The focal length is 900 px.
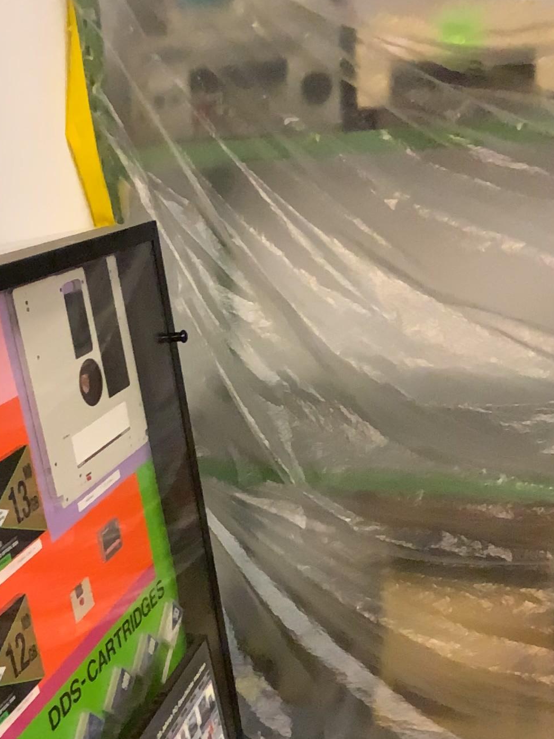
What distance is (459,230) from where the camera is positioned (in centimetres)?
154

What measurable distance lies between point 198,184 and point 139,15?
319mm

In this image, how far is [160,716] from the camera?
4.63ft

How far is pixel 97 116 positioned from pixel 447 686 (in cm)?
133

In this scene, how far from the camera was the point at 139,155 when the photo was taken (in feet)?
5.77

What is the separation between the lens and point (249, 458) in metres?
1.90

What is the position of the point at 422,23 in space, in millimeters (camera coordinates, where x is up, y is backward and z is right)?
(595, -1600, 250)

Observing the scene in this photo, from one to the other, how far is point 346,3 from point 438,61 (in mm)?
192

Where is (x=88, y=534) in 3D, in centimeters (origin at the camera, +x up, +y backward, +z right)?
(-27, -146, -31)

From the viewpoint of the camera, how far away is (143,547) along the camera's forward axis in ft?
5.46

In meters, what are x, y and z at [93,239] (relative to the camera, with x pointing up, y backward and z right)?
(0.20, -1.39, -0.28)

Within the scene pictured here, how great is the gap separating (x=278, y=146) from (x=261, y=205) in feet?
0.36

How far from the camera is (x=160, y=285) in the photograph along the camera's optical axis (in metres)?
1.64

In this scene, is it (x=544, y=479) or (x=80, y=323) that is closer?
(x=80, y=323)

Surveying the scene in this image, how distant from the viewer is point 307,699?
80.0 inches

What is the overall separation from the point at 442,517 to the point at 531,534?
17 centimetres

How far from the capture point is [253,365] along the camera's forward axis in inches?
72.0

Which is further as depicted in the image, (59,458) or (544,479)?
(544,479)

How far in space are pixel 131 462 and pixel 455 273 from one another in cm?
67

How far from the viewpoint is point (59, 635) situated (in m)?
1.35
